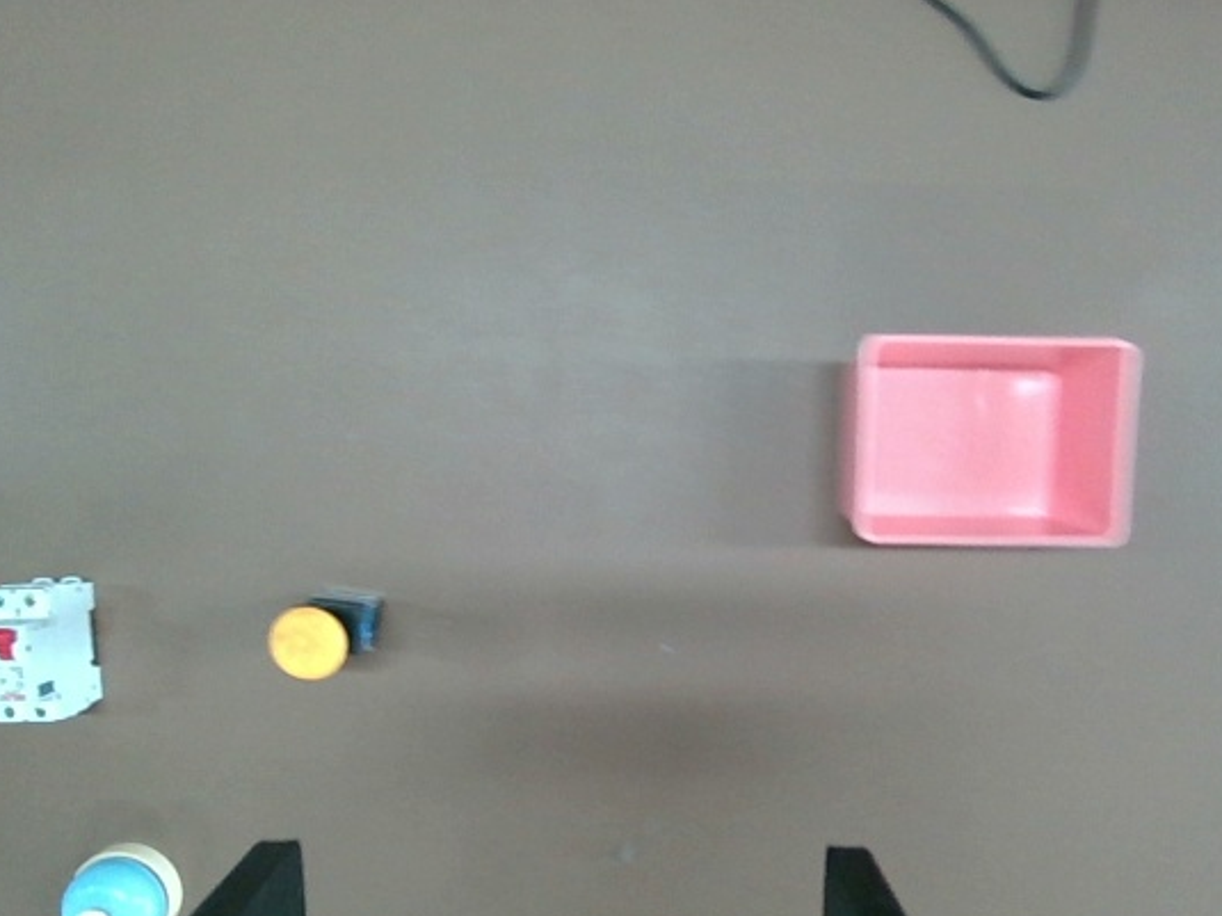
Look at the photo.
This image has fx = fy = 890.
Planning a pinch grasp on the yellow button: how wide is it? (Unit: centimeters) 4.2 cm
What's the depth to the pink bin? (Unit: centimeters) 53.4 cm
How far is it from the pink bin at (983, 442) over to the yellow button at (309, 636)? (Unit: centimeters) 40.3 cm
